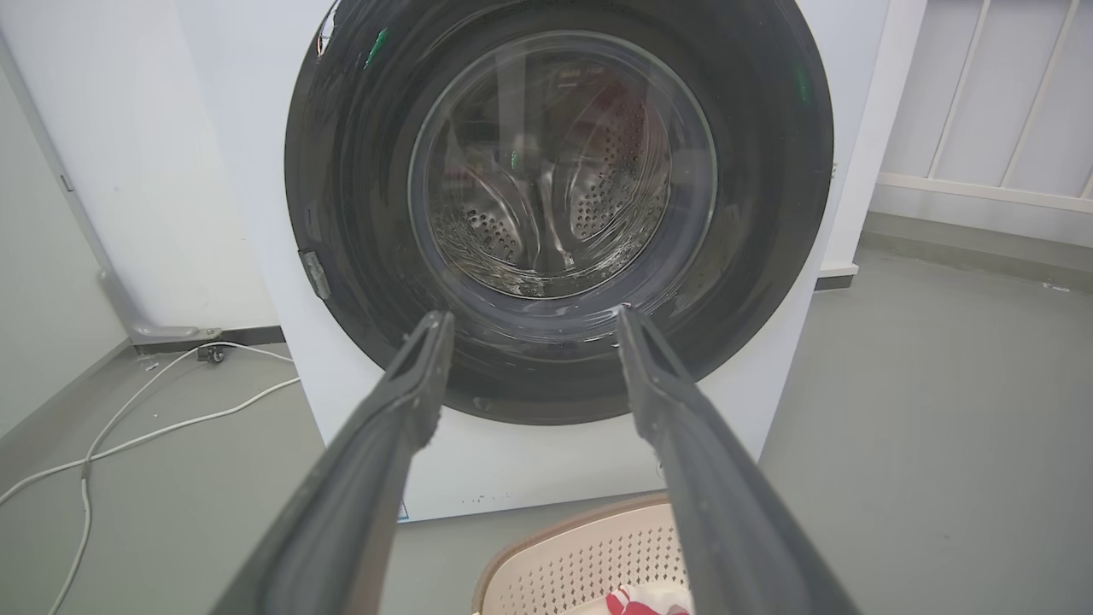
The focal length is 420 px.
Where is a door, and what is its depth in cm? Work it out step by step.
Location: (359, 213)
Endpoints: (289, 212), (822, 212)
Size in the image = 822 − 289 = 533 px
Real size ≈ 49.3 cm
Depth = focal length × real size ÷ size in the image = 420 × 49.3 ÷ 533 = 38.8 cm
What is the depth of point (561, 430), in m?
0.554
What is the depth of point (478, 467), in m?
0.571
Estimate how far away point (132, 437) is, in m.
0.822
